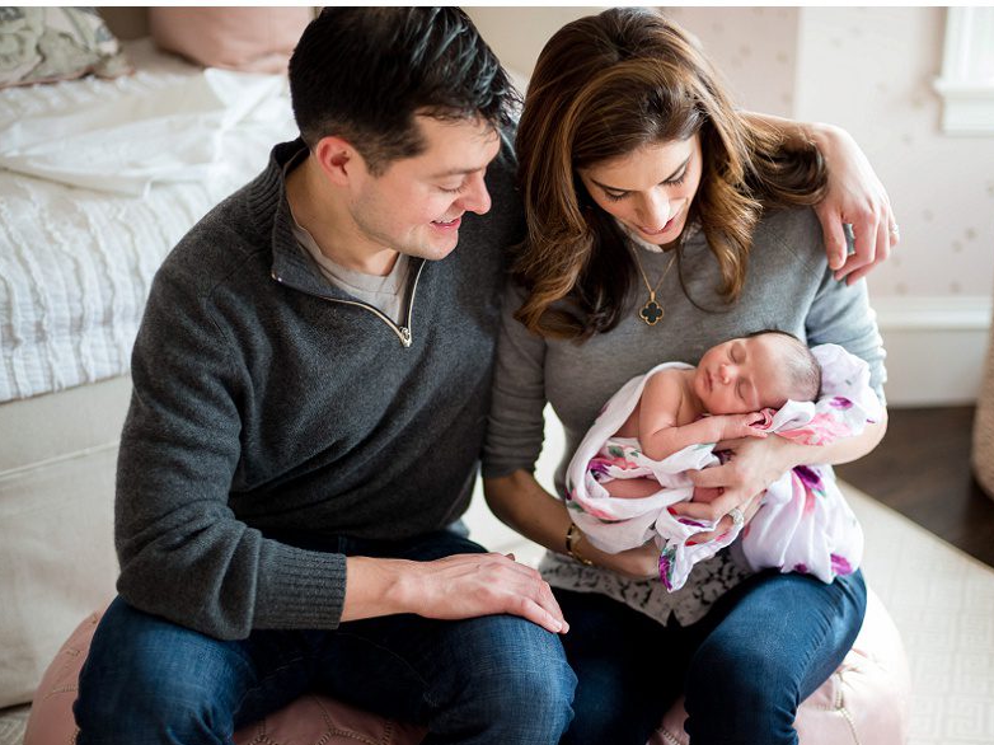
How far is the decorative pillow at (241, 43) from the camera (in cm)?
262.3
